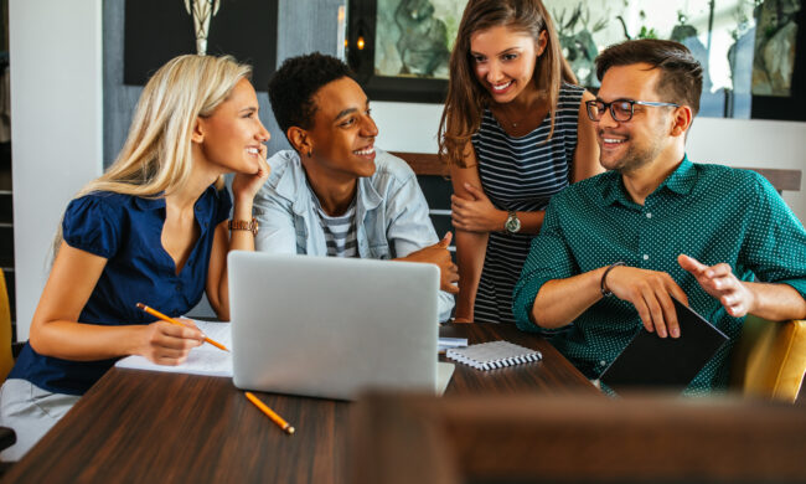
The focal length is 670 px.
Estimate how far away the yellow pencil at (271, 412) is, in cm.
100.0
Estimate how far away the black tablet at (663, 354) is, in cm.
126.9
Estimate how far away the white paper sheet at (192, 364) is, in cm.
123.1
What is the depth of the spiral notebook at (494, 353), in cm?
133.3
